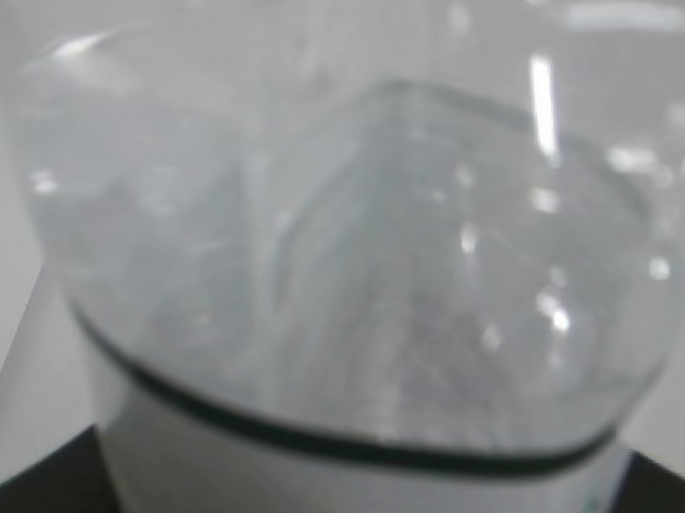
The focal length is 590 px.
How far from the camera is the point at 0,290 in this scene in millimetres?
422

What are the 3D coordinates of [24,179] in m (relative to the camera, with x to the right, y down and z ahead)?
(-0.224, -0.054, 0.419)

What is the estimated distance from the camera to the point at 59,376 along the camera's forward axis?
0.434m

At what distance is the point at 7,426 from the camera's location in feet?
1.396

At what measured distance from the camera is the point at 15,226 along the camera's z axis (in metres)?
0.428

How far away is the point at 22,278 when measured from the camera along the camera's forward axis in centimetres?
44.4

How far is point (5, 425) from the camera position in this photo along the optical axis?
426 millimetres

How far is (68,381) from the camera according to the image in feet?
1.421

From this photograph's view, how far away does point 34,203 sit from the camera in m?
0.416

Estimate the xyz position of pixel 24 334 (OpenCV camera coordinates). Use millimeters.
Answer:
(-236, 58, 446)

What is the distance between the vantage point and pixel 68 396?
43.0 centimetres
